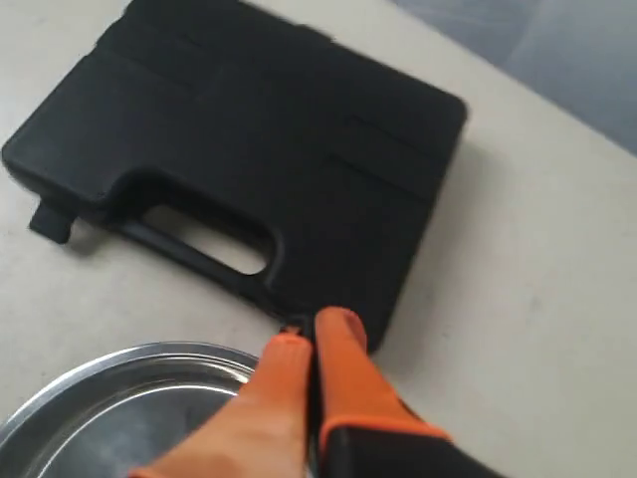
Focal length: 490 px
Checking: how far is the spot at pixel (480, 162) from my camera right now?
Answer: about 414 mm
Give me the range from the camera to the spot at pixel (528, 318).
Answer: about 368 mm
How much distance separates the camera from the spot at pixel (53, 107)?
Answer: about 321 mm
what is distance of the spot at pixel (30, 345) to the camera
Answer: about 314 mm
